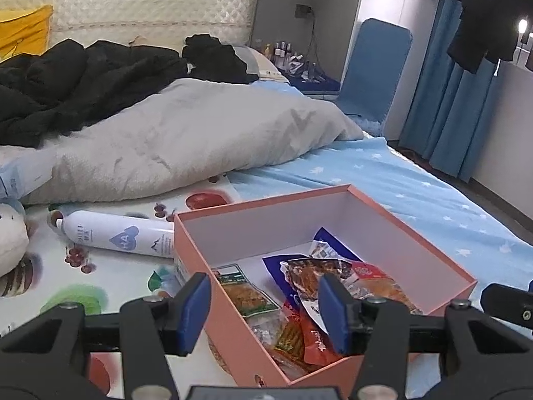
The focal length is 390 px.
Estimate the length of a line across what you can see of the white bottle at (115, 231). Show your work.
Actual size ≈ 5.7 cm
Opposite edges: (113, 250), (118, 215)
Size in the image = √((118 - 113)² + (250 - 215)²) = 35 px
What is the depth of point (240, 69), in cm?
157.6
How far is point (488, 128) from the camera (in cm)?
220.4
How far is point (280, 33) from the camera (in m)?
2.248
